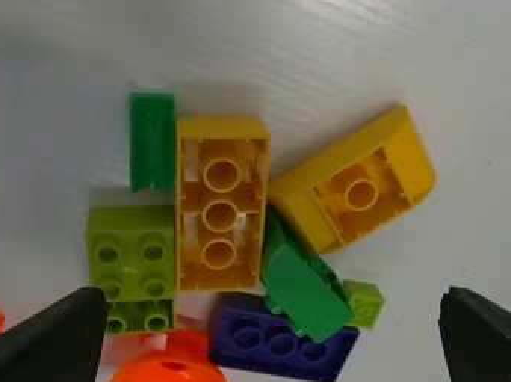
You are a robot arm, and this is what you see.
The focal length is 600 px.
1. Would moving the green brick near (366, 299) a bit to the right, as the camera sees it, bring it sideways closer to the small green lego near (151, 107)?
no
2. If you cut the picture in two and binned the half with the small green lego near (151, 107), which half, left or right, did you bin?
left
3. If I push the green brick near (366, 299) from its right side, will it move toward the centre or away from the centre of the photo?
toward the centre
